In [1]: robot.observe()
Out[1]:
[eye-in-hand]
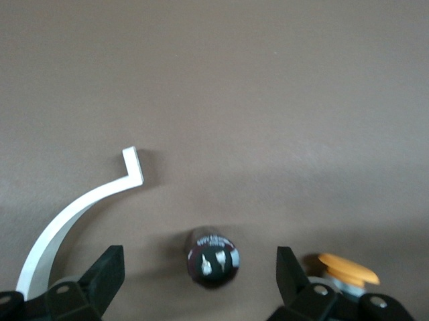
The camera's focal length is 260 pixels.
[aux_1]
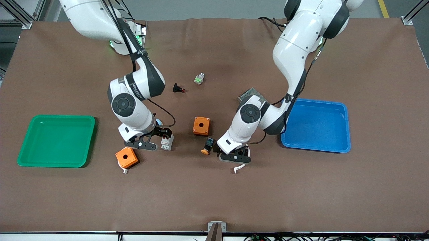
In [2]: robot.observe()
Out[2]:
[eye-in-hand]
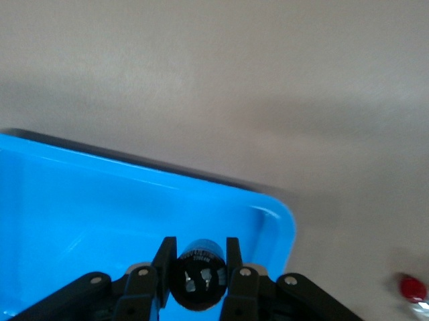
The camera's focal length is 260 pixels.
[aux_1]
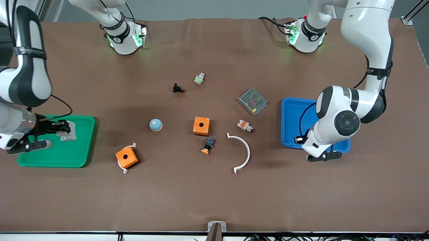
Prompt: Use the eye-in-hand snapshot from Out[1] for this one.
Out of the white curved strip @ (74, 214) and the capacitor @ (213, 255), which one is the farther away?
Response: the white curved strip

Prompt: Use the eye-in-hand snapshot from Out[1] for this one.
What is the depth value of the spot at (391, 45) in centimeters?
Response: 22.6 cm

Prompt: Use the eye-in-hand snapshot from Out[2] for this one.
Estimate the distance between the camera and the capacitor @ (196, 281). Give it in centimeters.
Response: 12.4 cm

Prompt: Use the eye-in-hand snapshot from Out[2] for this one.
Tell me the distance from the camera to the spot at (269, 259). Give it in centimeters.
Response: 25.3 cm

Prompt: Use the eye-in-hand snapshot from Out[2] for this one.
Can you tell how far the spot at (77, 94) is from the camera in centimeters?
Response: 24.9 cm

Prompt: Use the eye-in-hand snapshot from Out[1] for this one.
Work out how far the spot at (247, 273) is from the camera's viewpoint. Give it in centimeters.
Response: 18.6 cm

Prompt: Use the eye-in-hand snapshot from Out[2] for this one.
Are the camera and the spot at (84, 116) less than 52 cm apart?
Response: yes

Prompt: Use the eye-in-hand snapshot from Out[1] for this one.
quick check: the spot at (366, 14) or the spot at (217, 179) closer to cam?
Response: the spot at (217, 179)

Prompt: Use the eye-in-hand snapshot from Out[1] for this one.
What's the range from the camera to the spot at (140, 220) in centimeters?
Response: 18.1 cm

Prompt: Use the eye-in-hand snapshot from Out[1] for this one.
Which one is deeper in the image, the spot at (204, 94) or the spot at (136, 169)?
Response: the spot at (204, 94)

